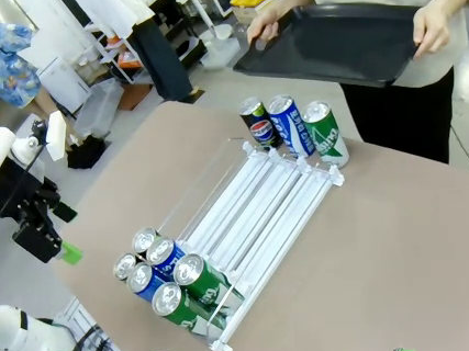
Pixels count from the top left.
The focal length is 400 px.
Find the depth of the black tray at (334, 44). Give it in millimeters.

approx. 749 mm

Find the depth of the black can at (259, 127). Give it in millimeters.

approx. 779 mm

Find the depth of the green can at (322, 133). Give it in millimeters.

approx. 669 mm

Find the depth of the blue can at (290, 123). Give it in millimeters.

approx. 710 mm

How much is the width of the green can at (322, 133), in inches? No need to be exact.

approx. 2 in

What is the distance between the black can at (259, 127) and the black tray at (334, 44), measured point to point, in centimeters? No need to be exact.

approx. 23 cm

